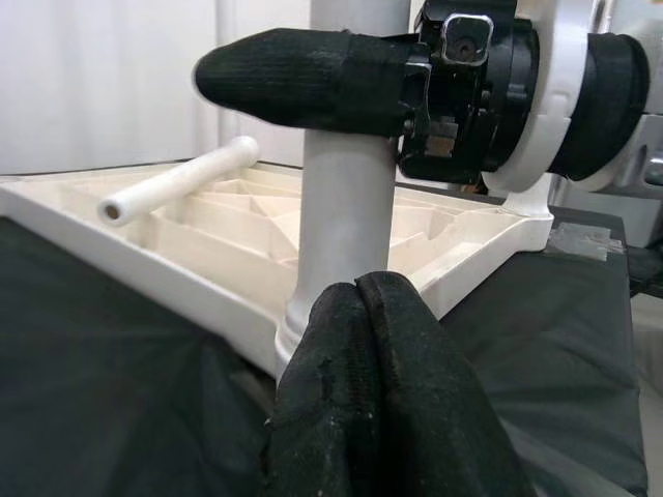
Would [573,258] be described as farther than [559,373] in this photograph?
Yes

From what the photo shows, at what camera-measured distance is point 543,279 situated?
0.362m

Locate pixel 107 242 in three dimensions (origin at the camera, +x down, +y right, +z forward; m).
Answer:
(-0.003, -0.161, 0.294)

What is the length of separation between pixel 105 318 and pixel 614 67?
0.270 m

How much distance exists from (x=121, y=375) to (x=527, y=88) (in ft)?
0.682

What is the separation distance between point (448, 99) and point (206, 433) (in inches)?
6.19

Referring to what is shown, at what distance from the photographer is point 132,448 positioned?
16.1cm

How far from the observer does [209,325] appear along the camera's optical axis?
0.774 feet

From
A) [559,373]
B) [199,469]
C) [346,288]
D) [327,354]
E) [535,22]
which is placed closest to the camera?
[327,354]

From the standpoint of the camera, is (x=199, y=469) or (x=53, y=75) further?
(x=53, y=75)

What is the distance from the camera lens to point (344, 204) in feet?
0.474

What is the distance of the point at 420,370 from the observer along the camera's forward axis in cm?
6.2

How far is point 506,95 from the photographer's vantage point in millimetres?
118

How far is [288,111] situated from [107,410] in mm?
149

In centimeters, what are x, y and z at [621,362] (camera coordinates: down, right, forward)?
(6.8, 16.9, 24.2)

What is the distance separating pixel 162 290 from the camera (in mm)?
262

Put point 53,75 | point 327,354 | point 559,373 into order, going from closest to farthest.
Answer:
point 327,354, point 559,373, point 53,75

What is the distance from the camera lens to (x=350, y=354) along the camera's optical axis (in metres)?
0.066

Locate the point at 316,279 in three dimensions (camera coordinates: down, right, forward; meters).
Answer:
(0.012, -0.007, 0.160)

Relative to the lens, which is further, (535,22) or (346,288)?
(535,22)

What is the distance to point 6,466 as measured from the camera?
0.151 metres

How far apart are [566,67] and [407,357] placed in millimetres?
98

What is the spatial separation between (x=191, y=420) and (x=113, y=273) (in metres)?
0.164
